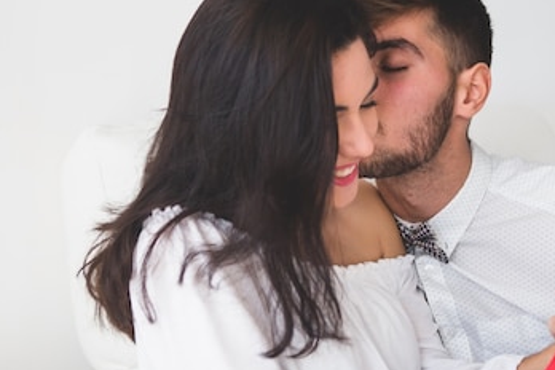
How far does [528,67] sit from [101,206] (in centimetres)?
103

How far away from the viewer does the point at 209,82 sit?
1022 millimetres

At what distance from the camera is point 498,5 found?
2008 millimetres

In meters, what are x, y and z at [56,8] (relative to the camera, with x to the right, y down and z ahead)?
(-0.34, -0.27, 1.59)

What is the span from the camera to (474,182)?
4.79 feet

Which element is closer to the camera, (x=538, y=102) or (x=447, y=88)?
(x=447, y=88)

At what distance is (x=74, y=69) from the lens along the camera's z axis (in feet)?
5.24

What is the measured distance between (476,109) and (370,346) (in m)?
0.54

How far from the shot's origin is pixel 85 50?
1.61 metres

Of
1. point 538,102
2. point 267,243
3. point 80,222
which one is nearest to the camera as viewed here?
point 267,243

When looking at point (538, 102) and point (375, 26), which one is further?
point (538, 102)

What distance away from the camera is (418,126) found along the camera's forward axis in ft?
4.71

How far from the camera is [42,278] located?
158 centimetres

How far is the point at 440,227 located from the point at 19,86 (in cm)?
67

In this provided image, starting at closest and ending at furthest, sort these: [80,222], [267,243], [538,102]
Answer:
[267,243], [80,222], [538,102]

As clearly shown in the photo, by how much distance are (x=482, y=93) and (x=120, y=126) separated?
1.76 ft

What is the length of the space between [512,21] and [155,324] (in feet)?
4.20

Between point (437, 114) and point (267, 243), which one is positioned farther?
point (437, 114)

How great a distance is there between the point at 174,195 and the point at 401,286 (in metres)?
0.37

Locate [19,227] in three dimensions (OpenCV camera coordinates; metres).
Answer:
(-0.39, 0.07, 1.56)

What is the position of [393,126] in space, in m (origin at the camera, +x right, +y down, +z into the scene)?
(0.16, -0.08, 1.43)

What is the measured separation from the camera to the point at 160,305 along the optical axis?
3.21ft

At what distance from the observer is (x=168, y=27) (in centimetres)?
167
